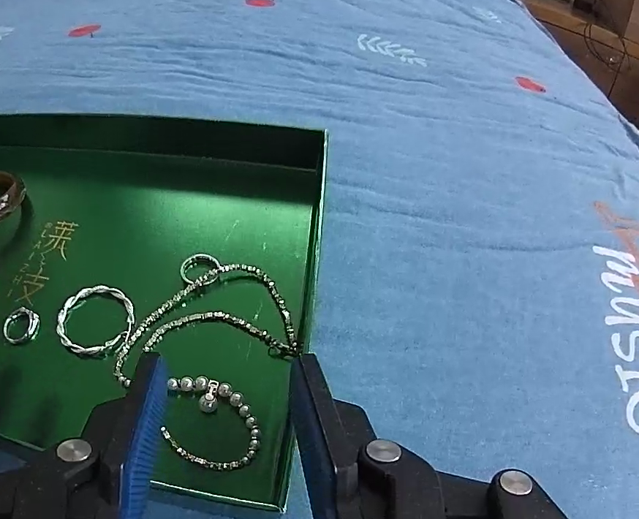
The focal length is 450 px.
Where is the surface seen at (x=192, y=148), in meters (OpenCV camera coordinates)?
(-0.083, -0.074, 0.285)

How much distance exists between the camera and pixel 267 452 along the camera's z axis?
6.82 inches

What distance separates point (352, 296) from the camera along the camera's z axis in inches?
9.31

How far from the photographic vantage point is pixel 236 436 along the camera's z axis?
0.176m

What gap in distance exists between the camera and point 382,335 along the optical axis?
0.222 meters

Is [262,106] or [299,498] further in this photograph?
[262,106]

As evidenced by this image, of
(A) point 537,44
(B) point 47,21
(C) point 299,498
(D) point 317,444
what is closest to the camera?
(D) point 317,444

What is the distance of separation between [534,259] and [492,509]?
0.236 metres

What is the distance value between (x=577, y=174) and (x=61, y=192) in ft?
1.370

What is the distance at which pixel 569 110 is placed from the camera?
0.460m

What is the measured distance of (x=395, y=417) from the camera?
0.192m

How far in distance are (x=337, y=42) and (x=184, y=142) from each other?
290 millimetres

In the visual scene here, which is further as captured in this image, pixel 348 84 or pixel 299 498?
pixel 348 84

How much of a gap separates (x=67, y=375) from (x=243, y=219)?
0.432 ft

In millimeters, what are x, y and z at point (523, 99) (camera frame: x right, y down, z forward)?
(237, -174, 450)

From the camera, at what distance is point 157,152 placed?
28.7cm

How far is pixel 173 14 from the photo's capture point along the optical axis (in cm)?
51.8
